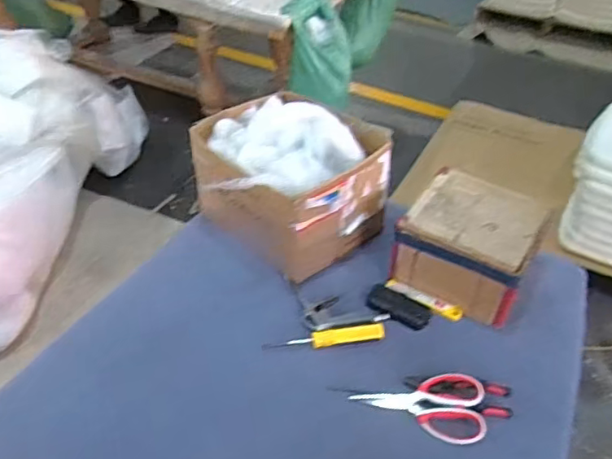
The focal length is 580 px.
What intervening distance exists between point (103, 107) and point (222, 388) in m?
1.754

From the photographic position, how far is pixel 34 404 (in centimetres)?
85.3

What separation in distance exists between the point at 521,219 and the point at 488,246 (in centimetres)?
7.9

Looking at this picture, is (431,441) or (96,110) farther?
(96,110)

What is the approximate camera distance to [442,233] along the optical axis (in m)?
0.979

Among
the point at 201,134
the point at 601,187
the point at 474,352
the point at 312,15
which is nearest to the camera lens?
the point at 474,352

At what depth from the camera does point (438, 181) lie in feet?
3.497

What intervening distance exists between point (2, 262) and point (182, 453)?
47.04 inches

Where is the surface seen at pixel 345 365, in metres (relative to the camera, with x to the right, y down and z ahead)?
(0.061, 0.210, 0.889)

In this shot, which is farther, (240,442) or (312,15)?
(312,15)

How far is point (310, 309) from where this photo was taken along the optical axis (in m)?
0.979

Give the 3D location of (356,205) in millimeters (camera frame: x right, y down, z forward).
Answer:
(91, -43, 1030)

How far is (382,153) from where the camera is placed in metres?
1.023

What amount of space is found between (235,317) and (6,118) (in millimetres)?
1353

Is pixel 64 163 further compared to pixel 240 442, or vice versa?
pixel 64 163

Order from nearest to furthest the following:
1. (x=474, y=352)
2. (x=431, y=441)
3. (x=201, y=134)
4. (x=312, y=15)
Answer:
1. (x=431, y=441)
2. (x=474, y=352)
3. (x=201, y=134)
4. (x=312, y=15)

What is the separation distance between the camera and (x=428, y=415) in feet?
2.701

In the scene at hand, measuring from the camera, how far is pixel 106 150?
2.332 m

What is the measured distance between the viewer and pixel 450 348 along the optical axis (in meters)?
0.923

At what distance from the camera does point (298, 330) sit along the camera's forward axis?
0.948m

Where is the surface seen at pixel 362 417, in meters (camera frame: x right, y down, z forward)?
(0.081, 0.270, 0.828)

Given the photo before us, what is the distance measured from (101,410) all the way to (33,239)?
1.117m

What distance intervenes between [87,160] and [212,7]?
786 mm
